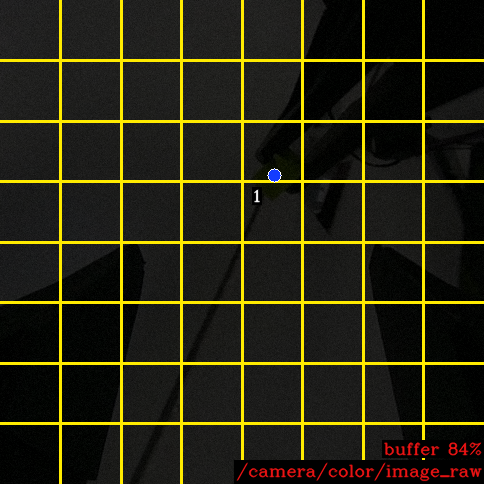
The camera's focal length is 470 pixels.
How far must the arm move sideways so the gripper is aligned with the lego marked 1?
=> right 0.3 inches
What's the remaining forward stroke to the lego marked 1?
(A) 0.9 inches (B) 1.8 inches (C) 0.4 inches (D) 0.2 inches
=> (B)
